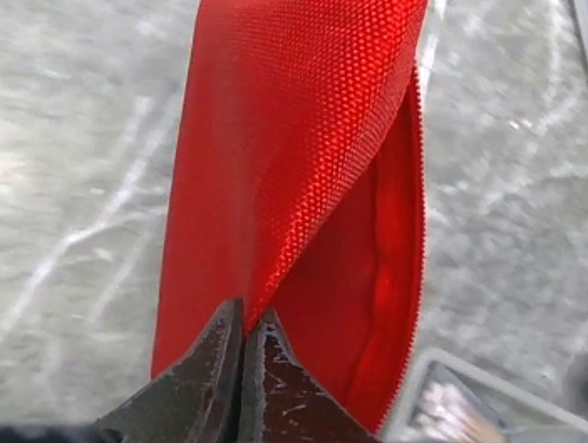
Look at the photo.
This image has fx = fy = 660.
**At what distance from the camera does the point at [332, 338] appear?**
The point at [332, 338] sits about 19.7 cm away.

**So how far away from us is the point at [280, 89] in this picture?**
The camera is 14.2 cm from the point at [280, 89].

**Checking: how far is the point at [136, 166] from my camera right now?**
Around 31.0 cm.

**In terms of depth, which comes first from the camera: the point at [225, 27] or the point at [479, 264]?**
That's the point at [225, 27].

